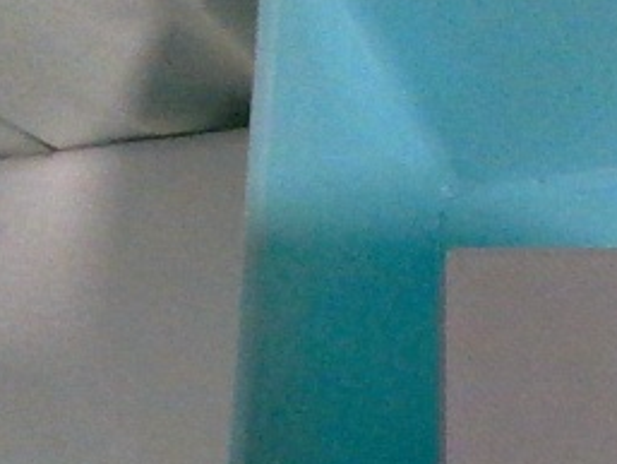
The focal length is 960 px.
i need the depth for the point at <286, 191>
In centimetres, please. 18.1 cm
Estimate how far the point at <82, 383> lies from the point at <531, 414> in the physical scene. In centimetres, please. 22.9 cm
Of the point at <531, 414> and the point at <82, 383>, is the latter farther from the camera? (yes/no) Yes
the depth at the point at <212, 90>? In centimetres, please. 30.1 cm
